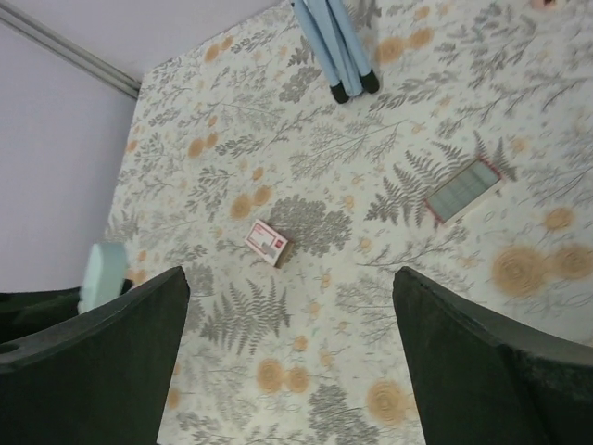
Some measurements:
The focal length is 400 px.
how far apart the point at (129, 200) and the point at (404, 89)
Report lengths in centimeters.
55.8 centimeters
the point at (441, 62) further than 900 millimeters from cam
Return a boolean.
false
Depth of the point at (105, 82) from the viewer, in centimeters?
88.7 centimeters
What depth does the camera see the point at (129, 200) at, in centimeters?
77.9 centimeters
